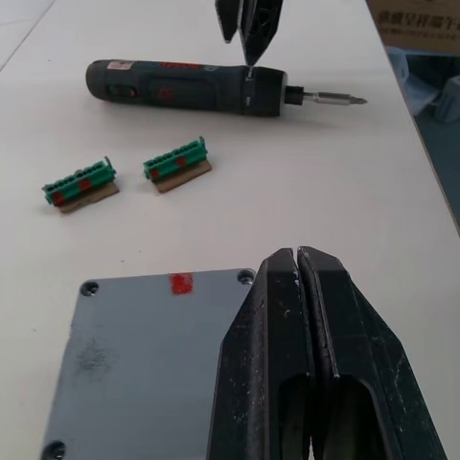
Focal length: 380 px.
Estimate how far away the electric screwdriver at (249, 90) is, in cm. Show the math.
Physical size ~ 22.6 cm
Edges: (87, 78), (362, 99)
Apparent size = sqrt((362 - 87)**2 + (99 - 78)**2) = 276 px
Depth = focal length * physical size / apparent size = 380 * 22.6 / 276 = 31.1 cm
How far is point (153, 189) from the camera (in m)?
0.26
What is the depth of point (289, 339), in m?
0.06
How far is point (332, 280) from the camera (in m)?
0.07
